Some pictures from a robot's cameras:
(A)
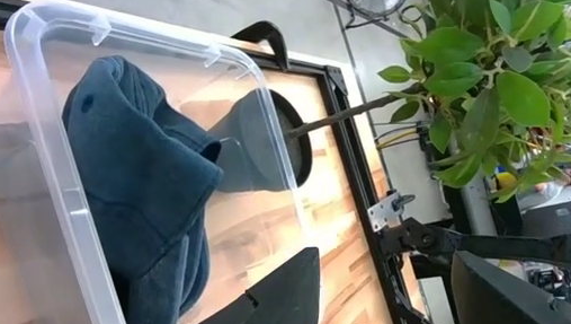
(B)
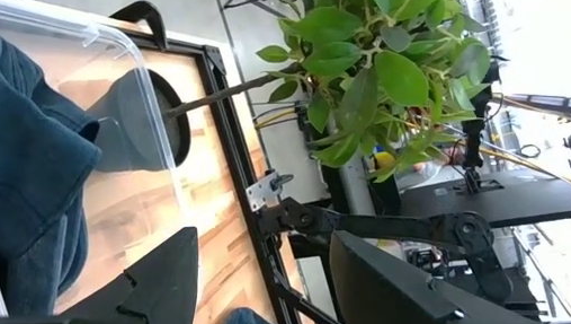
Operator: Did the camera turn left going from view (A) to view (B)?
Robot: no
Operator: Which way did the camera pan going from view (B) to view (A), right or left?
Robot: left
